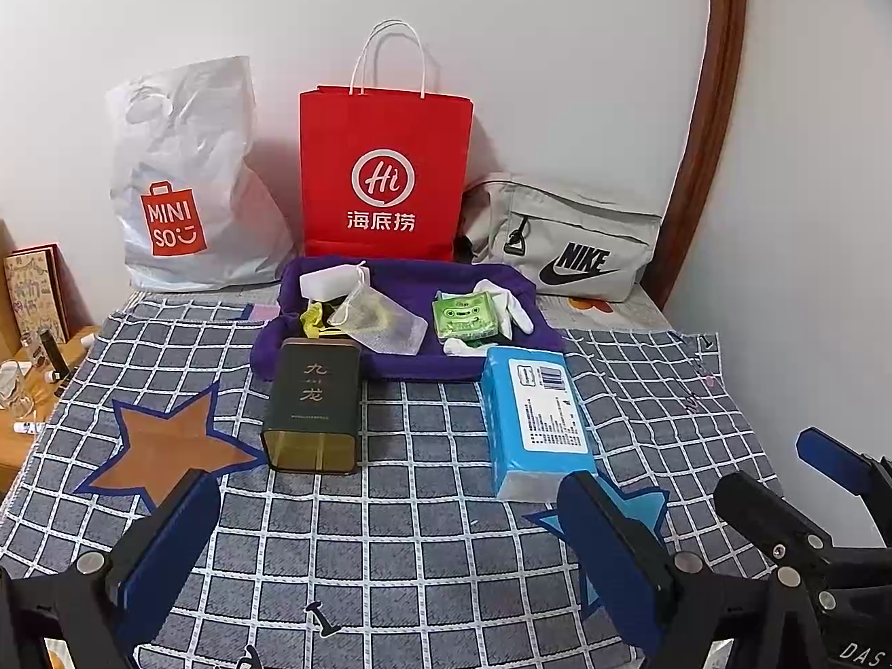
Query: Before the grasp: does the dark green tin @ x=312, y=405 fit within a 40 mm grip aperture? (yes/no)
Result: No.
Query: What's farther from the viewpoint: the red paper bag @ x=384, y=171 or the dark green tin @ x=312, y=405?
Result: The red paper bag is deeper.
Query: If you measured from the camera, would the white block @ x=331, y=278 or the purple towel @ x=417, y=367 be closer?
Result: Looks like the purple towel.
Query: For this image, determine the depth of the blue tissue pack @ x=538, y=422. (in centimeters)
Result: It's about 35.7 cm away.
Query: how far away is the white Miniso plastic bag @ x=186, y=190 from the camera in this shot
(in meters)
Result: Depth: 0.431 m.
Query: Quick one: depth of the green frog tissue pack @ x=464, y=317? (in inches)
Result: Roughly 19.8 in from the viewpoint.
